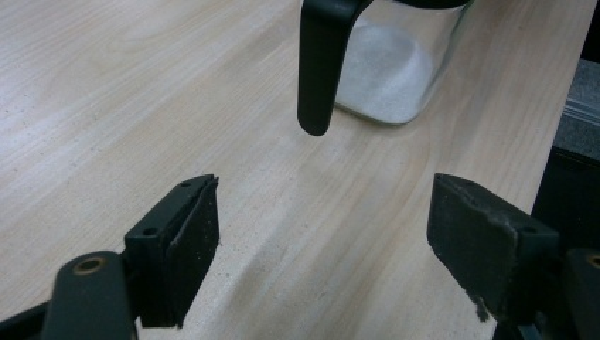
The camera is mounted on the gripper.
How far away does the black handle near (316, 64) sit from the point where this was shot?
11.3 cm.

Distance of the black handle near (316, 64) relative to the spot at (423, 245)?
8.7 cm.

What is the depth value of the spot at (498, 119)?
17.0 cm.

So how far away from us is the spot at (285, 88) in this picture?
18.2 cm.

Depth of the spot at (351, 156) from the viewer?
15.6 cm.

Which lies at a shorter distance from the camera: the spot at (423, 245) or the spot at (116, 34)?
The spot at (423, 245).

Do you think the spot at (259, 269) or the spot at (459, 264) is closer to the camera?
The spot at (459, 264).

